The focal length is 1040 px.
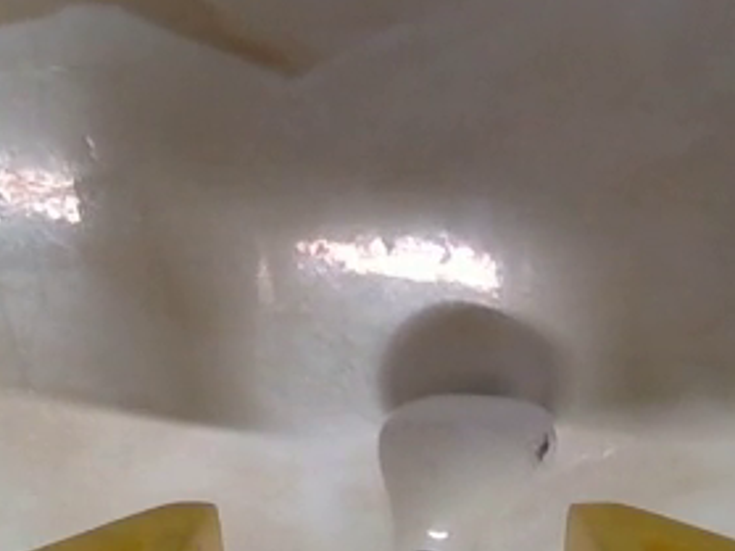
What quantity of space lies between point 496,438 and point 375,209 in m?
0.026

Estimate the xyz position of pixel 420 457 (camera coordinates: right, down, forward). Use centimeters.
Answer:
(0.5, 1.7, 10.2)

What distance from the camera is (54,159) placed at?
0.090m

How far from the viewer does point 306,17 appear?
0.083 m

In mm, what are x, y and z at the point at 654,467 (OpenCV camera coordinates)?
(29, 19, 108)

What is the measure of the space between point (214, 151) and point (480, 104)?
23 millimetres

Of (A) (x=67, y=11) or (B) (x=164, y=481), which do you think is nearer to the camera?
(A) (x=67, y=11)

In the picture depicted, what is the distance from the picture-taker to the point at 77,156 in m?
0.090

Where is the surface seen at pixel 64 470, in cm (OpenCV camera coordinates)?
(-3.1, 2.0, 11.0)

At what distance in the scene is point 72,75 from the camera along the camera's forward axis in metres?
0.086

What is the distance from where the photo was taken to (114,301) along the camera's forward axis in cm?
9.8

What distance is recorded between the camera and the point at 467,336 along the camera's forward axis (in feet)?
0.327

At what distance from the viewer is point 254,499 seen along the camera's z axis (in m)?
0.112

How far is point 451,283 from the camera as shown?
0.096m

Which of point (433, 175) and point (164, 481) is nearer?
point (433, 175)

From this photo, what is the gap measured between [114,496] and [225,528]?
0.040ft

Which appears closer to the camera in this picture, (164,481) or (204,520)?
(204,520)

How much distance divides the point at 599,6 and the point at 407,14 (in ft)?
0.051

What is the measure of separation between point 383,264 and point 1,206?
0.113ft

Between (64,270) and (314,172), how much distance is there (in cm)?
2.5

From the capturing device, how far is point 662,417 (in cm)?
10.5
